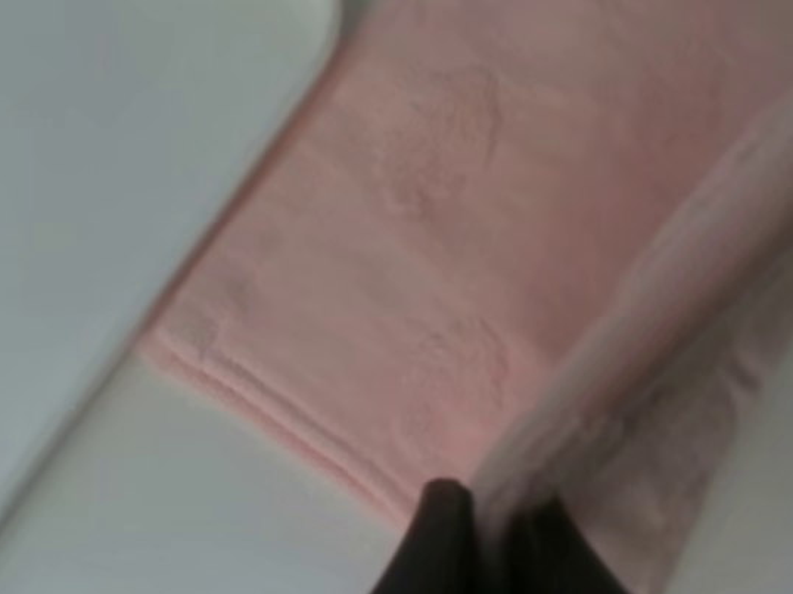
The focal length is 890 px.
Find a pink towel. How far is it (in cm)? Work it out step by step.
Position in the image: (535, 100)
Edge pixels: (374, 16), (645, 246)
Apparent size = √((645 - 374)² + (246 - 16)²) = 355 px
Actual size ≈ 9.2 cm
Depth = focal length × actual size / apparent size = 890 × 9.2 / 355 = 23.1 cm
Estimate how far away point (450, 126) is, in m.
0.23
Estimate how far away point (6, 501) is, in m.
0.21
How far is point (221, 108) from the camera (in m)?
0.23
